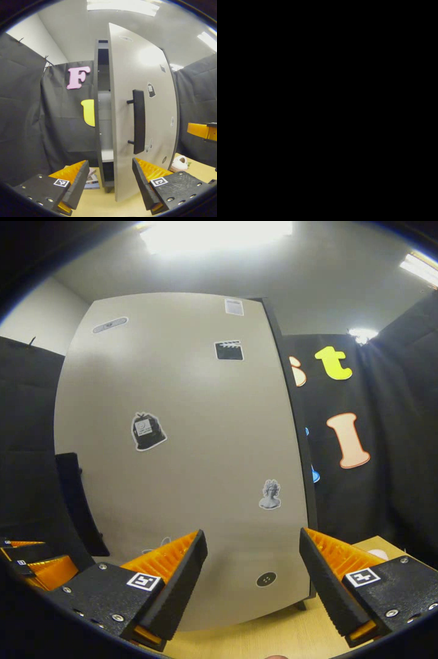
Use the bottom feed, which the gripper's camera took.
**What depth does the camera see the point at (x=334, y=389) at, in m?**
Estimated at 0.851 m.

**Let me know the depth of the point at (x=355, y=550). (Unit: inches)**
Approximately 3.1 in.

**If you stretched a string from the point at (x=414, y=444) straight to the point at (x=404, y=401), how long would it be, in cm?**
Approximately 24.1 cm.

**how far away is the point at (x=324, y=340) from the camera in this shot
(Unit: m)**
0.939 m, roughly.

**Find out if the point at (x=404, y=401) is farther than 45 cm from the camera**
yes

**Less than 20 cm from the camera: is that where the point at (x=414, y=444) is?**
no

